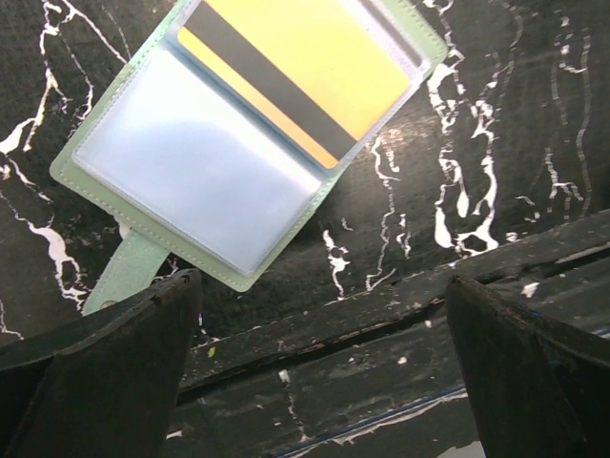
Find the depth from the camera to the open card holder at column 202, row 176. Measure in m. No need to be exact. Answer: 0.19 m
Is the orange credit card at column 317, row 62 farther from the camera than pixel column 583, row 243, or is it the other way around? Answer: pixel column 583, row 243
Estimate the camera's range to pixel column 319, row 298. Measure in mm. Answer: 236 mm
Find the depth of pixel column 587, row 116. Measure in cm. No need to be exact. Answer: 23 cm
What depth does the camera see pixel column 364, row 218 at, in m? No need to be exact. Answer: 0.22 m
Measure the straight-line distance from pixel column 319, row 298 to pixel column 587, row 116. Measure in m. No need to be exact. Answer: 0.19 m
